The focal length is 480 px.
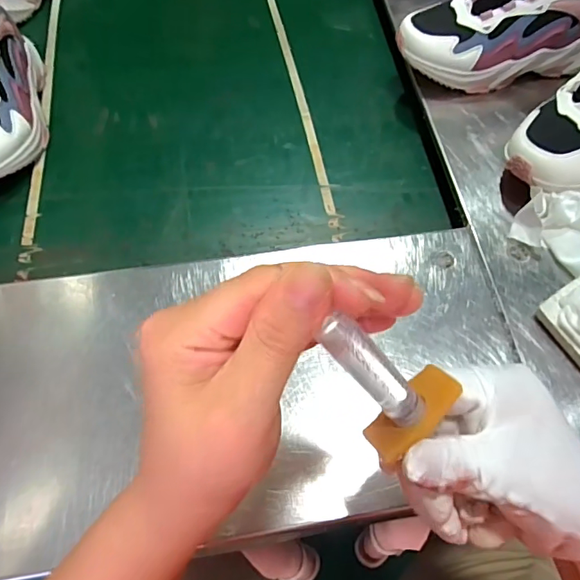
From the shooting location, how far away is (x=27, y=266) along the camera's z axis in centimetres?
49.6

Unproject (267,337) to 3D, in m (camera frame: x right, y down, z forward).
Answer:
(-0.007, 0.017, 0.169)

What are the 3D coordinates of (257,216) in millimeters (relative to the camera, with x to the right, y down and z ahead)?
(-33, -79, 520)

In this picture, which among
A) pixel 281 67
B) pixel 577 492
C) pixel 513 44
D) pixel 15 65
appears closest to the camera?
pixel 577 492

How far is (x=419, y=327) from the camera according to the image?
0.406 meters

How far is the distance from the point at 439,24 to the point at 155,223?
1.262 feet

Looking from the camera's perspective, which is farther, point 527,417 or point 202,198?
point 202,198

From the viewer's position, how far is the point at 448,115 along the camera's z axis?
0.541 metres

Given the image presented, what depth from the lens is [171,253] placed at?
19.82 inches

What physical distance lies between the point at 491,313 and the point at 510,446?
22.4cm

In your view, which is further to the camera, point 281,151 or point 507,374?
point 281,151

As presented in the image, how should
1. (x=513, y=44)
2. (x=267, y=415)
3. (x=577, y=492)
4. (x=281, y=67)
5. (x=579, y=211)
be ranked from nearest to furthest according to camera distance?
1. (x=267, y=415)
2. (x=577, y=492)
3. (x=579, y=211)
4. (x=513, y=44)
5. (x=281, y=67)

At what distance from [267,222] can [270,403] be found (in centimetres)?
36.2

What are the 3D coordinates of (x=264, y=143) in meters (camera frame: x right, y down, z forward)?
(-0.028, -0.174, 0.571)

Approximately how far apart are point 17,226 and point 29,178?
0.065 metres

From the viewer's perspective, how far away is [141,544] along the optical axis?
0.667ft

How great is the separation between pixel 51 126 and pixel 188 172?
184 mm

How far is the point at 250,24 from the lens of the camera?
697 mm

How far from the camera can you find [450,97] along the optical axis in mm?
551

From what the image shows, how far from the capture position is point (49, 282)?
45.2 cm

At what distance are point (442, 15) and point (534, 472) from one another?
1.677 ft

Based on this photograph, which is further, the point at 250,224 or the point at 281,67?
the point at 281,67

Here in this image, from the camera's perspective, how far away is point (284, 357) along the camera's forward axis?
16.9 centimetres
